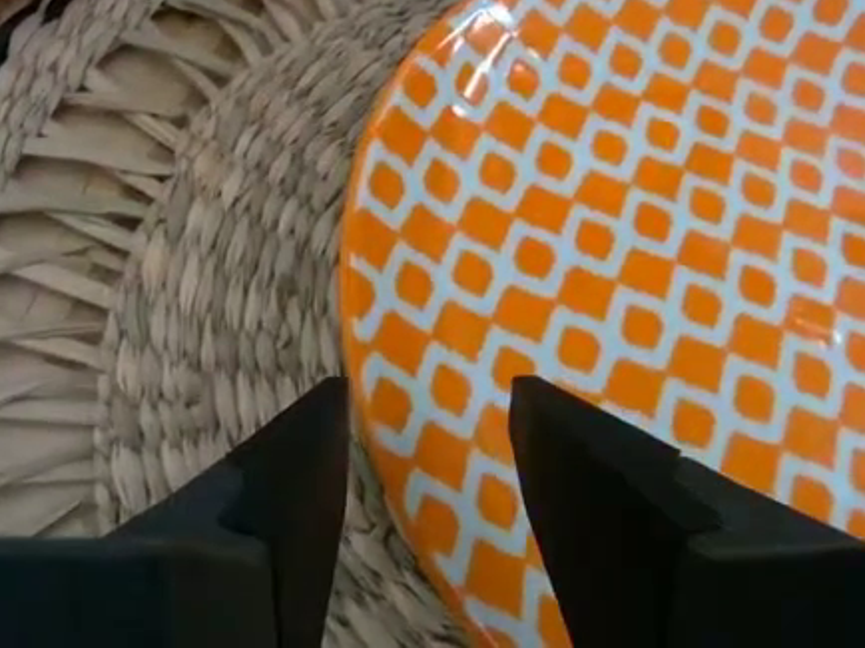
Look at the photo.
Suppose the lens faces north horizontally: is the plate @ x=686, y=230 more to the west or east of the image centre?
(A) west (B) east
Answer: B
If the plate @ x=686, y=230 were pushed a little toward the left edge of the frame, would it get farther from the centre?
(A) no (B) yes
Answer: A
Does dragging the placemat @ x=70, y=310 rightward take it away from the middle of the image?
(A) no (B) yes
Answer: A
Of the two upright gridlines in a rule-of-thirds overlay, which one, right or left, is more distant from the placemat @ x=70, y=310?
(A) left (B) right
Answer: B
